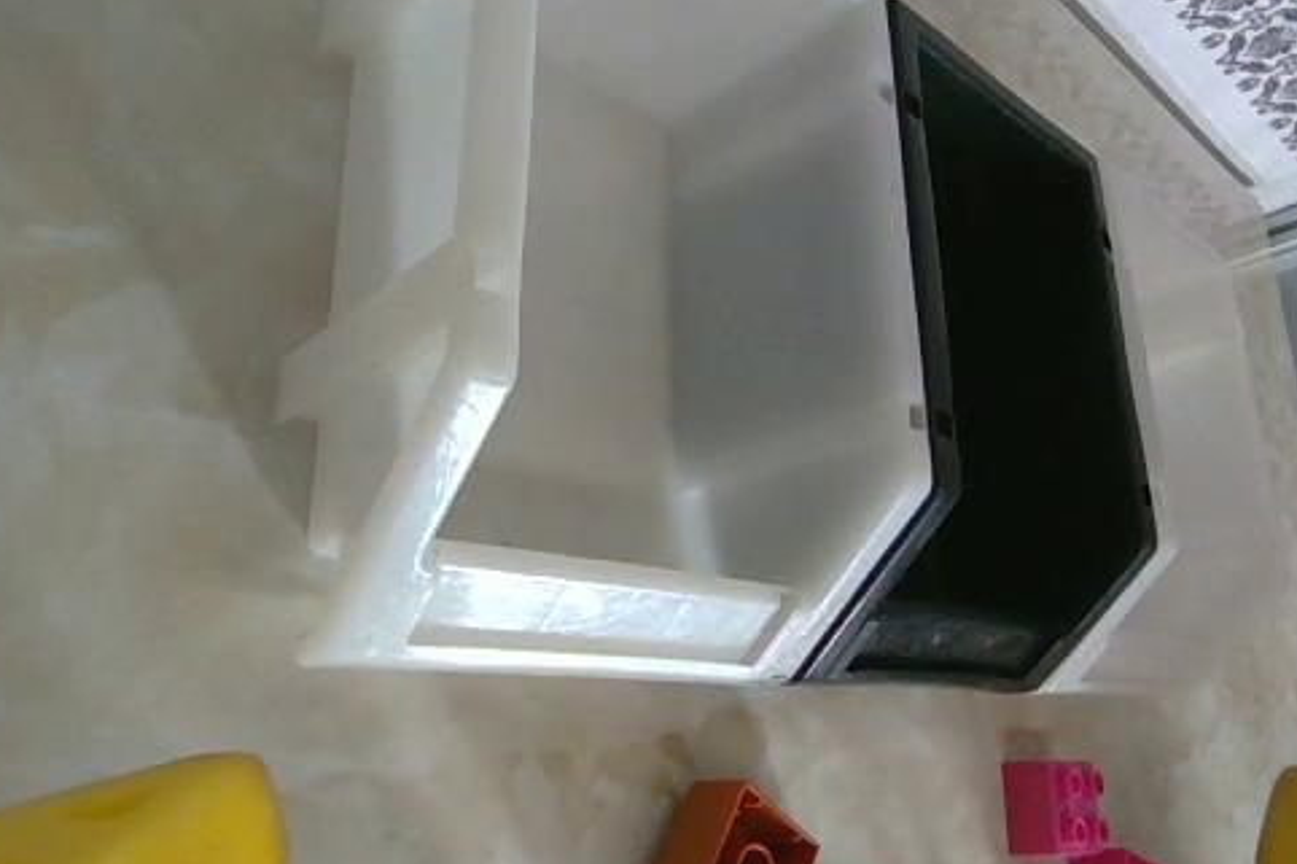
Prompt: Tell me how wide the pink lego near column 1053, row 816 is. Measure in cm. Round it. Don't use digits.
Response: Three centimetres.

